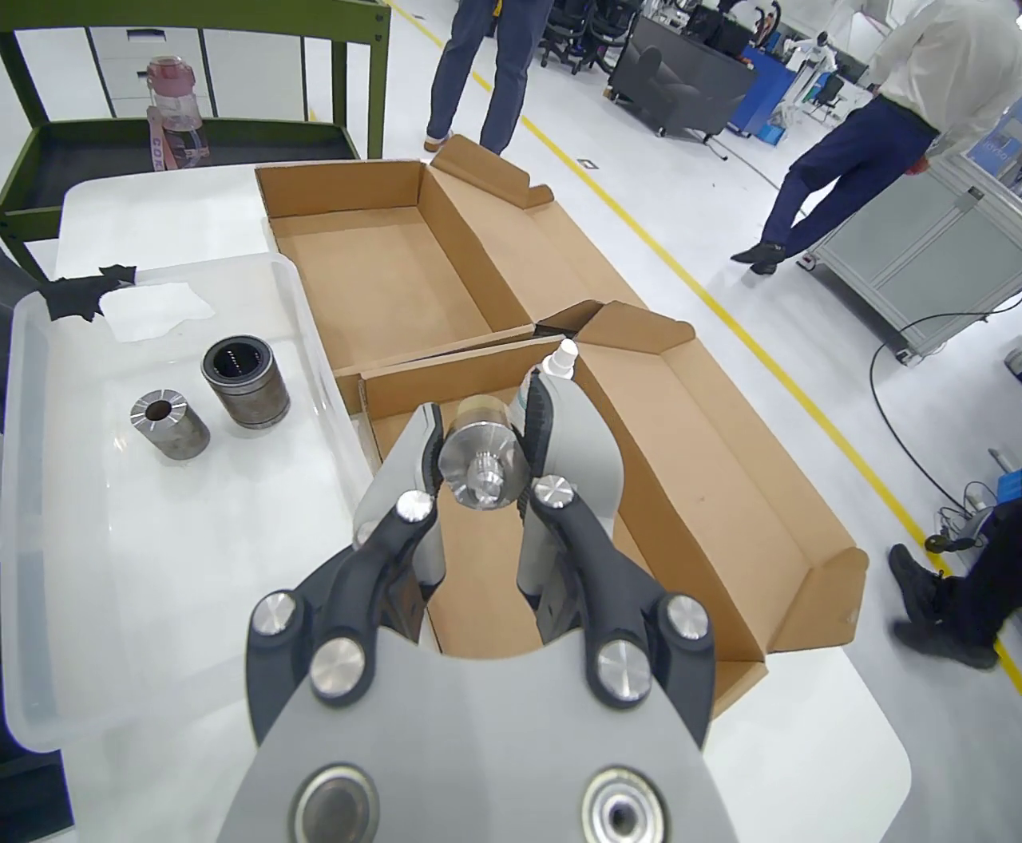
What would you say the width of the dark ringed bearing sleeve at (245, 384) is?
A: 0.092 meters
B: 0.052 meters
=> B
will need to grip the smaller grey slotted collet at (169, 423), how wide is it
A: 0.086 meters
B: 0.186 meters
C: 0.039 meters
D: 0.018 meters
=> C
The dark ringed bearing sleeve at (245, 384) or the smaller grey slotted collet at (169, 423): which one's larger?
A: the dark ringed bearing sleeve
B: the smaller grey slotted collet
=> A
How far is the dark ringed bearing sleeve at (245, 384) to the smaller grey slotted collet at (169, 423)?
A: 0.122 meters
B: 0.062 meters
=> B
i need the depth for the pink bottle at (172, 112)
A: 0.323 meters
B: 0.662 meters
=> B
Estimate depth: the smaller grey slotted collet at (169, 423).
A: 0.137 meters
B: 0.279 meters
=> B
